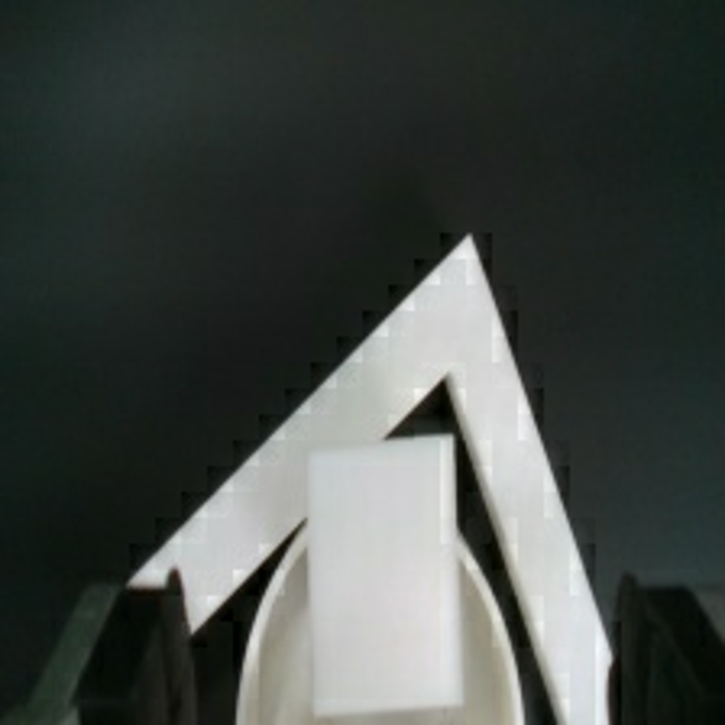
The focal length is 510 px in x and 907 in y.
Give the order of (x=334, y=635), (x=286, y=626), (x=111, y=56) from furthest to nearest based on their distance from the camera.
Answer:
(x=111, y=56) > (x=286, y=626) > (x=334, y=635)

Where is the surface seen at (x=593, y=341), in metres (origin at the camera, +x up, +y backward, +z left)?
(0.004, -0.210, -0.093)

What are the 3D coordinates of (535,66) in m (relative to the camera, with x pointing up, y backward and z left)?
(0.067, -0.211, -0.069)

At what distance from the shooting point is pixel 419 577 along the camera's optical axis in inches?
4.95

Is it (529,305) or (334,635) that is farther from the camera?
(529,305)

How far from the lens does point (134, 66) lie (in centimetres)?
21.4

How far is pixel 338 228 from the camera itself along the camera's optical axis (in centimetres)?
21.2

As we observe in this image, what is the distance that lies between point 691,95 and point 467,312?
113 millimetres

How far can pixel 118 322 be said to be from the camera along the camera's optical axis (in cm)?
21.4

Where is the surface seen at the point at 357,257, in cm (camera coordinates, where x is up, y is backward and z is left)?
(2.3, -21.2, 0.4)

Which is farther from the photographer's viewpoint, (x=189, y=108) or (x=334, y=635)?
(x=189, y=108)

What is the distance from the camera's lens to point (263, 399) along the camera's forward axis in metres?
0.213

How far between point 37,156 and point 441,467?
19.1 centimetres

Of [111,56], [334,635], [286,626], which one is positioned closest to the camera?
[334,635]

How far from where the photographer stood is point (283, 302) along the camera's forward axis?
8.37 inches

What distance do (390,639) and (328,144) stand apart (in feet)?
0.415

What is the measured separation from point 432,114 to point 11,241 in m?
0.179

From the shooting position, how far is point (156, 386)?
214 millimetres

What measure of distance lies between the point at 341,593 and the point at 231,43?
14.6 centimetres

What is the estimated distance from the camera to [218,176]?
21.3 centimetres

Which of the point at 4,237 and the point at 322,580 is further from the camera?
the point at 4,237

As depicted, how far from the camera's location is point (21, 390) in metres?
0.215

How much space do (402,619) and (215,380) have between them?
11.8cm
